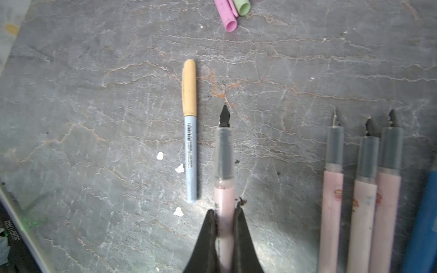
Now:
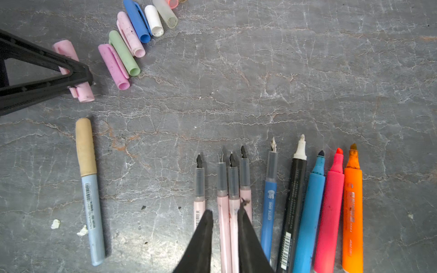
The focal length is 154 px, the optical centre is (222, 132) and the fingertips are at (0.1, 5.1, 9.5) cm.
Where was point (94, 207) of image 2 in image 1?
[193, 148]
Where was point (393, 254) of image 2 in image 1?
out of view
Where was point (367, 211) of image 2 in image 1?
out of view
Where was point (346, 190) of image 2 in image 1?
out of view
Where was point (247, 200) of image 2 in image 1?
[394, 192]
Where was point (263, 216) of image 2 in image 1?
[418, 222]
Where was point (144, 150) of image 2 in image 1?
[244, 100]
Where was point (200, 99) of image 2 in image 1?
[324, 41]
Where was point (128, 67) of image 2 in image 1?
[237, 3]
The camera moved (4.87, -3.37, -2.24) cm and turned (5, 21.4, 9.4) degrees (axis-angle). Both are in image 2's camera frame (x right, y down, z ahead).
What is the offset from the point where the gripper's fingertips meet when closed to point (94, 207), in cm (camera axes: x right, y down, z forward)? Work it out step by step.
Same point in image 1: (193, 148)
Lens distortion: small
Without the rotation = (193, 148) rotated by (-5, -21.4, -9.4) degrees = (130, 176)
Shift in x = 130 - 94 = 36 px
Pixels from centre = 130 - 222 = -92 px
Depth = (focal length × move right - pixels from centre × move ahead) / shift = (154 × 4.87 - (-92) × (-2.24)) / 36 = (749.98 - 206.08) / 36 = 543.9 / 36 = 15.1 cm
Right of the camera ≈ -12.5 cm
Down from the camera ≈ 6.9 cm
From the fingertips = (right, down, depth) - fingertips = (-12.5, 6.9, 15.1) - (0.1, 5.1, 9.5) = (-12.6, 1.8, 5.6) cm
If I closed now, would that point be between the fingertips? no
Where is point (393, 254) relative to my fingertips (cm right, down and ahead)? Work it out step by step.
Same point in image 1: out of view, so can't triangulate
Estimated depth ≈ 15.8 cm
Right of the camera ≈ 17.6 cm
Down from the camera ≈ 11.7 cm
From the fingertips = (right, down, depth) - fingertips = (17.6, 11.7, 15.8) - (0.1, 5.1, 9.5) = (17.5, 6.6, 6.3) cm
If I closed now, would that point be between the fingertips? no
